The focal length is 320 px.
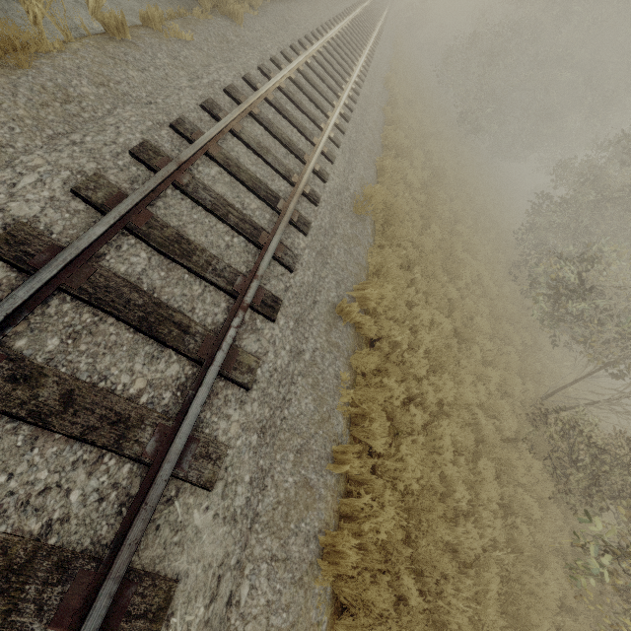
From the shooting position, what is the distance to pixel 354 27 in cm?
1658

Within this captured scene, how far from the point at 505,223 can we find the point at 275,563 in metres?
22.9

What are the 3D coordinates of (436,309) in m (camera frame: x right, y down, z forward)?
(3.33, -0.18, 8.69)

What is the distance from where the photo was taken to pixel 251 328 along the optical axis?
12.5 ft

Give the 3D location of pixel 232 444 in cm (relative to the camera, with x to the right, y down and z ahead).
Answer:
(-81, 125, 305)

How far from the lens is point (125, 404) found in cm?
260

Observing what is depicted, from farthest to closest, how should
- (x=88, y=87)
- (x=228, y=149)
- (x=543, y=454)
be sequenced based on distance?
(x=543, y=454), (x=228, y=149), (x=88, y=87)

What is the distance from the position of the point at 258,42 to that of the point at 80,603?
10.7m

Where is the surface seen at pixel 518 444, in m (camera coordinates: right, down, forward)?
(5.00, 3.18, 7.79)

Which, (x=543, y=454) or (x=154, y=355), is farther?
(x=543, y=454)

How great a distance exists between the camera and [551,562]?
6.01 metres

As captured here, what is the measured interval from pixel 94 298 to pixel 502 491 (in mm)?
7910

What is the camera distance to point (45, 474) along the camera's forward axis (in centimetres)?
217

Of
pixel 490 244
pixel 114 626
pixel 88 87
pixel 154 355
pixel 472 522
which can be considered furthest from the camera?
pixel 490 244

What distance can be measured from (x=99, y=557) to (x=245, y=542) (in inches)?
46.8

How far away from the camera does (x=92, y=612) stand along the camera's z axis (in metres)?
1.87

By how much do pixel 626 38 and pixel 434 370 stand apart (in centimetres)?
2930

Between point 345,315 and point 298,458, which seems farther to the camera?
point 345,315

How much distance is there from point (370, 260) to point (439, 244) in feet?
16.1

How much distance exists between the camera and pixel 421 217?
1107cm

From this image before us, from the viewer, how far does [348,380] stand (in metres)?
4.87

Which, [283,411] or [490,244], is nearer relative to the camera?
[283,411]

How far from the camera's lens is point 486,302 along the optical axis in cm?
1109
